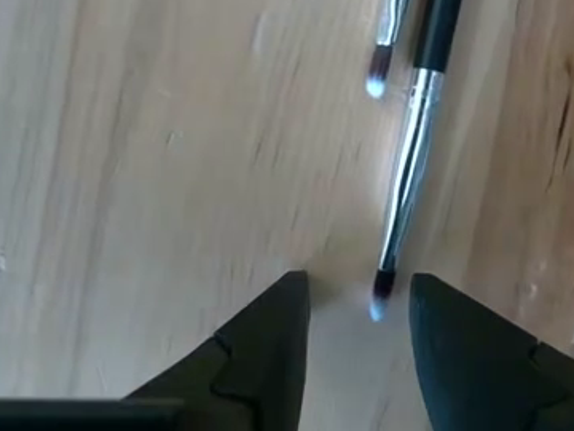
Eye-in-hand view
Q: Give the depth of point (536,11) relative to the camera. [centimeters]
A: Approximately 9.9 centimeters.
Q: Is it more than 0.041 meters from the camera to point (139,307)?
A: Yes.
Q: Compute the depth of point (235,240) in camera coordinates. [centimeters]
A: Approximately 10.0 centimeters.
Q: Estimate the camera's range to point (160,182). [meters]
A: Approximately 0.096 meters.
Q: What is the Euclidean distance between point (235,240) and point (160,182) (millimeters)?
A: Approximately 18 millimeters.
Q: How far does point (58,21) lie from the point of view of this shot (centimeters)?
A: Approximately 8.8 centimeters.
